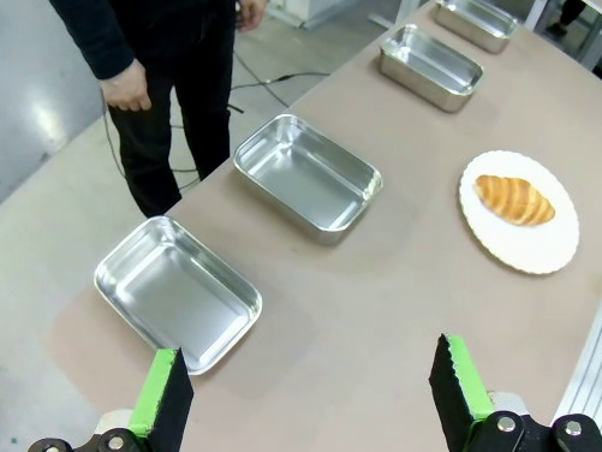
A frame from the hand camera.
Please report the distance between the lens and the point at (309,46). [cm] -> I'd say 213.3 cm.
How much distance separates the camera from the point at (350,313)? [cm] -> About 54.1 cm from the camera.
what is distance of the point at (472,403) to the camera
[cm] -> About 10.1 cm.
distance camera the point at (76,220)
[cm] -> That's 157.1 cm.
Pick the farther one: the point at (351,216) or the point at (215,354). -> It would be the point at (351,216).
